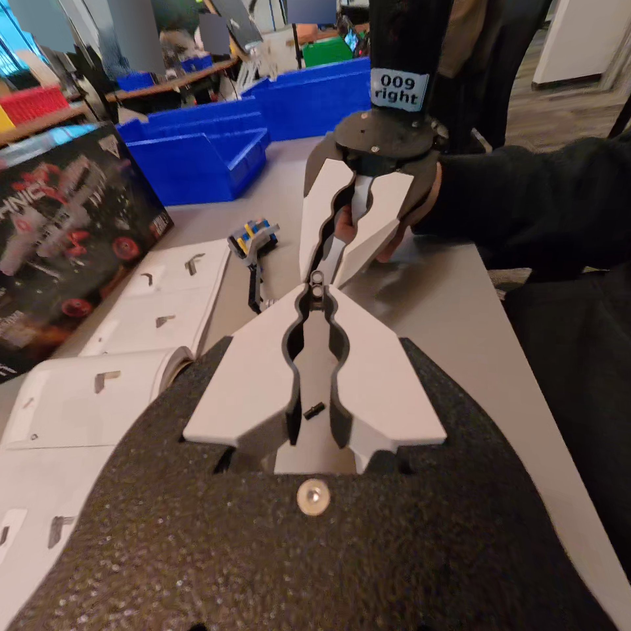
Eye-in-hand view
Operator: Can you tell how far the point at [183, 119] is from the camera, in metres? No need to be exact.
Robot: Looks like 0.55 metres.
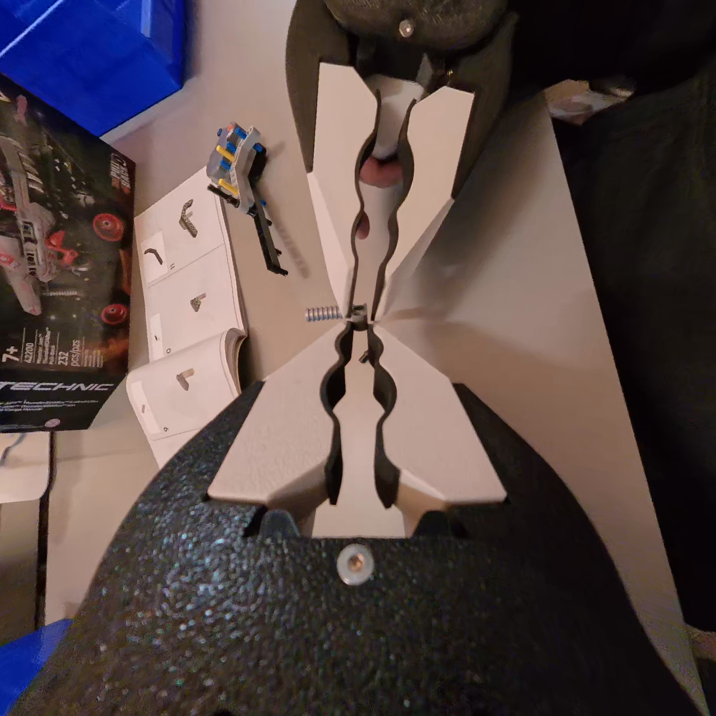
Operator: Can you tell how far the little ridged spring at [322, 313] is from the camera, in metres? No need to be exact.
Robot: Looks like 0.16 metres.
